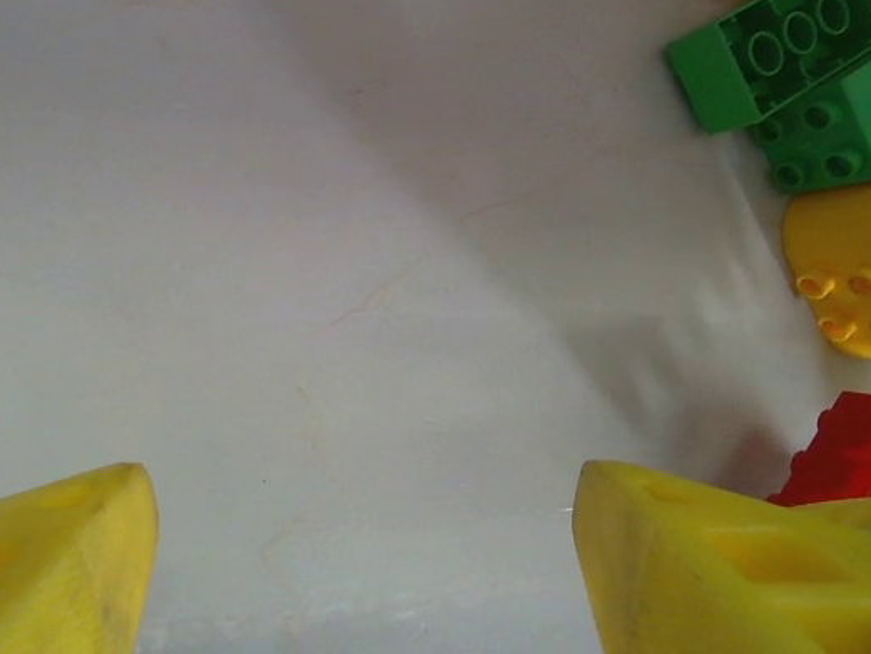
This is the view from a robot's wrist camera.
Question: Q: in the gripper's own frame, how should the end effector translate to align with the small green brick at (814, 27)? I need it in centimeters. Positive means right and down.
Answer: (13.6, -4.8)

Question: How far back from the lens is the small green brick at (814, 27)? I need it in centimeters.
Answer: 19.5

